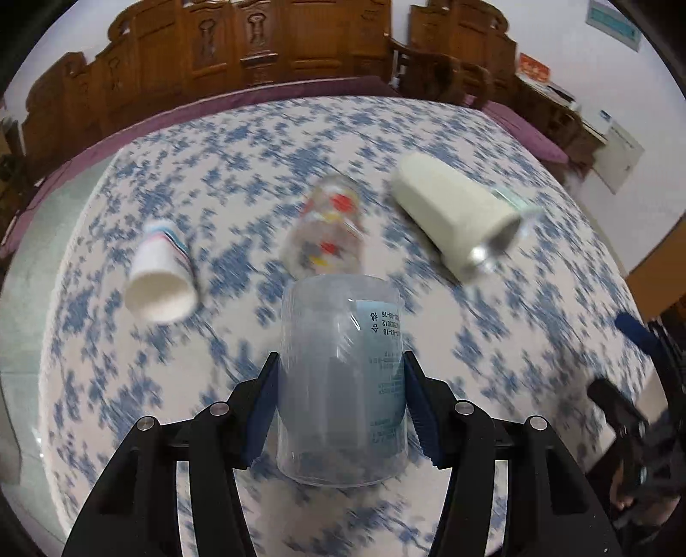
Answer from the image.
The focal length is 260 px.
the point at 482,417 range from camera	6.8cm
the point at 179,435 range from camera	6.2cm
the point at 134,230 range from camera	26.9cm
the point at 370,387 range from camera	9.1cm
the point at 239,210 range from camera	28.8cm
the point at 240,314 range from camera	22.4cm
